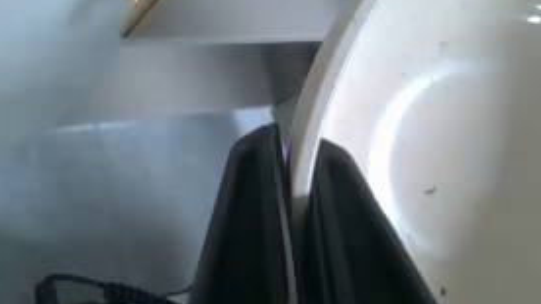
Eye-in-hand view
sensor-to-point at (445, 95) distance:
164 millimetres
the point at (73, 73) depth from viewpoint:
538 millimetres
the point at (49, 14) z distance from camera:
393 millimetres
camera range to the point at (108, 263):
935 millimetres
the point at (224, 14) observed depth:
639 millimetres
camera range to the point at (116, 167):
952 millimetres
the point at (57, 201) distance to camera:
907 millimetres
